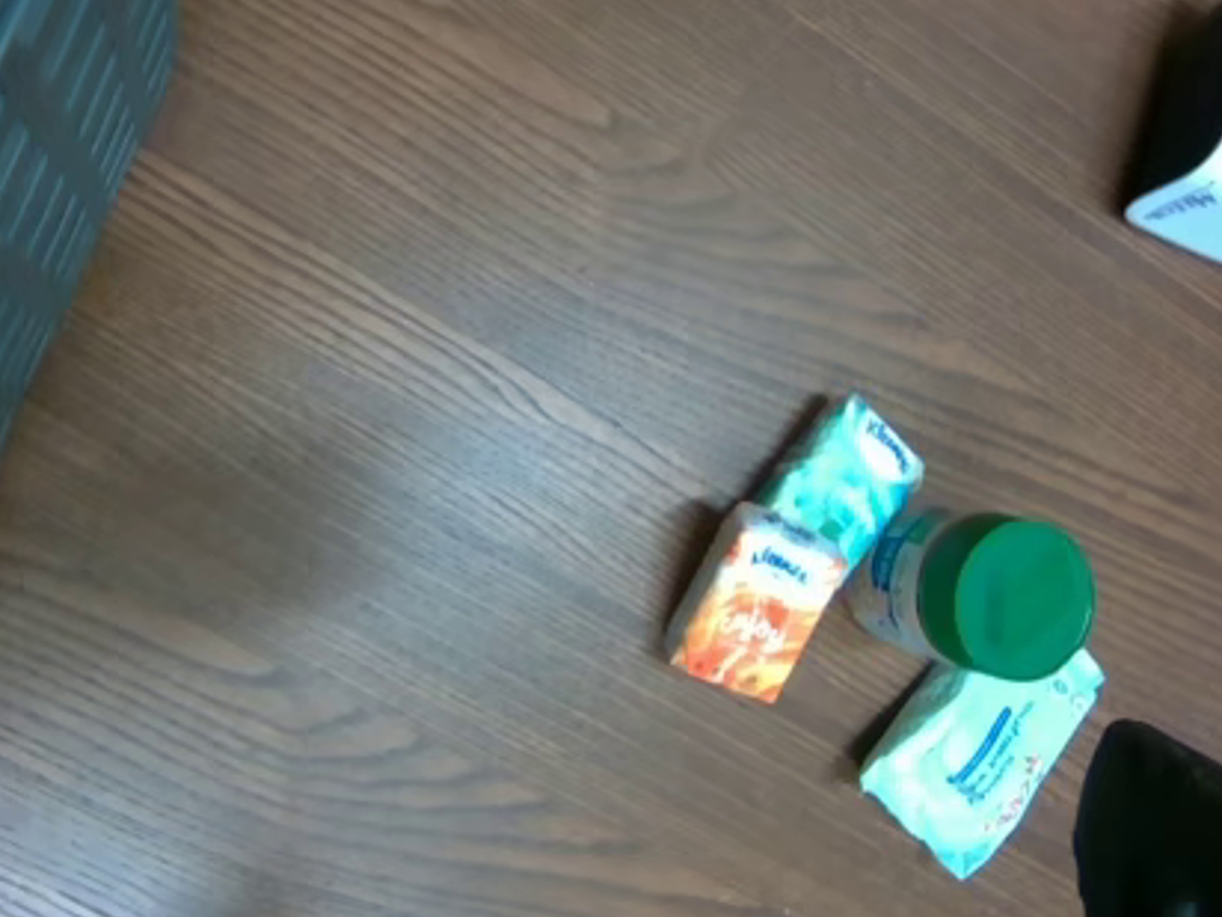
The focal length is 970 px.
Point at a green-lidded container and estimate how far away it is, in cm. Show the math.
Position in the image: (977, 589)
Edges: (955, 662), (996, 513)
Size in pixels = √((996 - 955)² + (662 - 513)²) = 155 px
Actual size ≈ 6.2 cm
Depth = focal length × actual size / size in pixels = 970 × 6.2 / 155 = 38.8 cm
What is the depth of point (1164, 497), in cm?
49.8
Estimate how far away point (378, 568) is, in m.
0.413
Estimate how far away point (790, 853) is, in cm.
45.5
